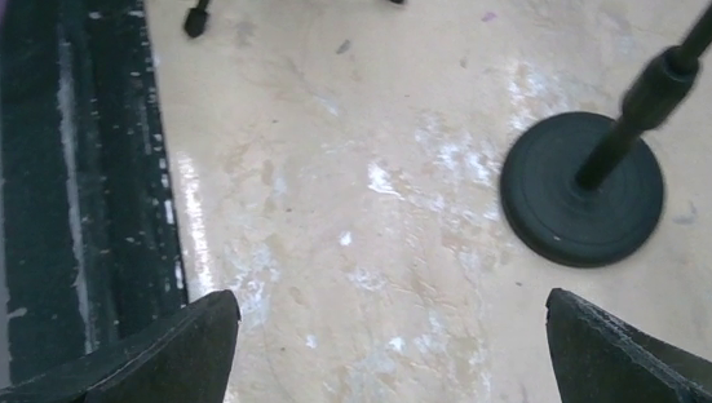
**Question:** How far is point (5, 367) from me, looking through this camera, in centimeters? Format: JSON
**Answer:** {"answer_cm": 35.6}

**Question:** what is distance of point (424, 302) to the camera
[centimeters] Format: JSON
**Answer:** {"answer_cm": 35.7}

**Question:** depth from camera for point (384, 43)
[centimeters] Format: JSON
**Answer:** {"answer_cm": 43.0}

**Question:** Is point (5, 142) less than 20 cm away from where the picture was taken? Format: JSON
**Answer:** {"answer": false}

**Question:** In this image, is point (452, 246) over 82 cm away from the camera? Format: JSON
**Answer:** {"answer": false}

